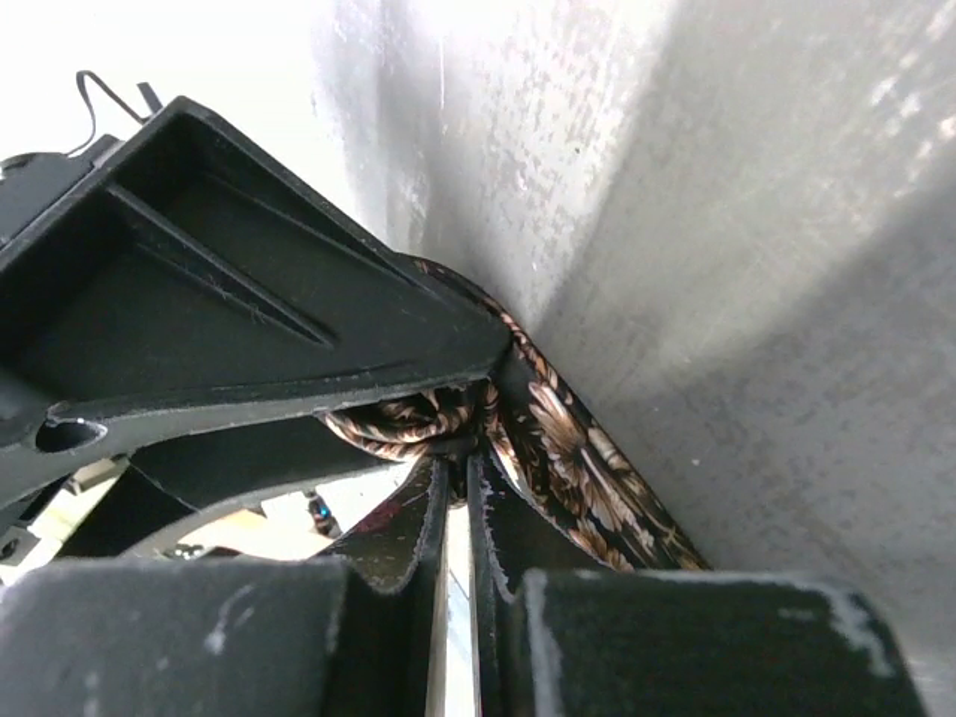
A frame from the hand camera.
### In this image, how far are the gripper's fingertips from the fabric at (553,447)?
3.4cm from the fingertips.

